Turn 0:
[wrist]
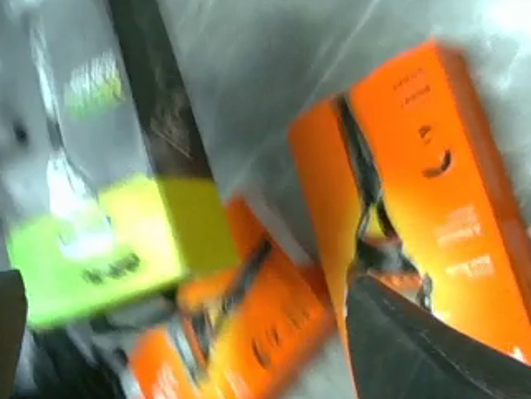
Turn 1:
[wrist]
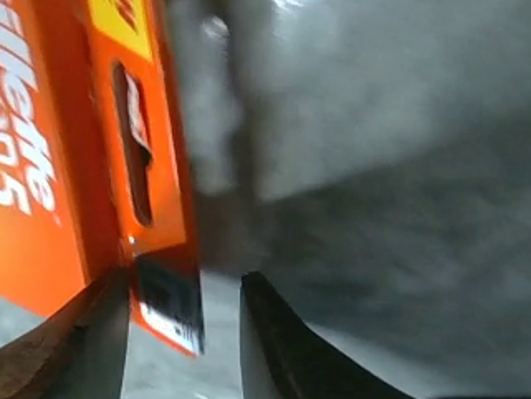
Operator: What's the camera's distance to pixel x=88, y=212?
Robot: Close to 135 millimetres.
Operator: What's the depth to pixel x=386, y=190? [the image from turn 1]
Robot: Maybe 122 millimetres.
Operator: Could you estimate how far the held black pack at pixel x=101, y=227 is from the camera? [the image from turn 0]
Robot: 293 millimetres, roughly.
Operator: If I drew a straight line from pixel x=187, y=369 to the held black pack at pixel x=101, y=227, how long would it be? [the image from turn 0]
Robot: About 180 millimetres, straight-line.
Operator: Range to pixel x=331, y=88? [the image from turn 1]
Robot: Roughly 118 millimetres.
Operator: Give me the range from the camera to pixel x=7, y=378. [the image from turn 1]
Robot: 84 millimetres or so.
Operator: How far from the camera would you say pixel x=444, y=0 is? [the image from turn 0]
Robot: Estimated at 338 millimetres.
